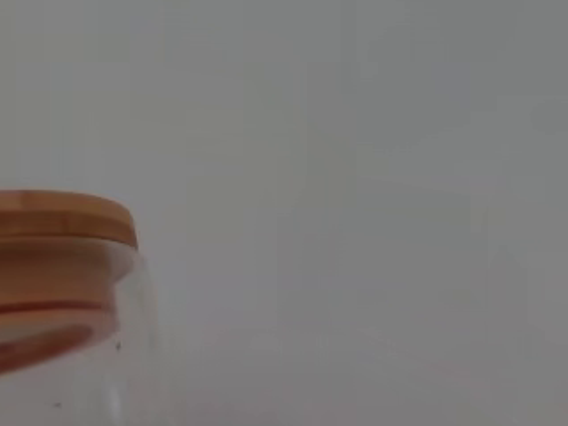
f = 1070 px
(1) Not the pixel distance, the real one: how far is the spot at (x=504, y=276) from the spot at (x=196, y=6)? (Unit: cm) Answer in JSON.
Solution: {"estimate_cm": 18}
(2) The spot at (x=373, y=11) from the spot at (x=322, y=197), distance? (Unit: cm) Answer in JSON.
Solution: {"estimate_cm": 8}
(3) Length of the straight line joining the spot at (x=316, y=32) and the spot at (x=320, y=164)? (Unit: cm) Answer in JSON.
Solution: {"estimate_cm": 6}
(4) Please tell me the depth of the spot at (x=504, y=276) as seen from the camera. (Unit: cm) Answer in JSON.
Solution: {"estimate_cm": 43}
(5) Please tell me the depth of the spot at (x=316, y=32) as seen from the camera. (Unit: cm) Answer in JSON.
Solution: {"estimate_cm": 46}
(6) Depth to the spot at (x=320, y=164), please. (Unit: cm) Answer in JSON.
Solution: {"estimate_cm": 45}
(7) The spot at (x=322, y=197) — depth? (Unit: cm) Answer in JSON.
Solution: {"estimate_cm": 45}
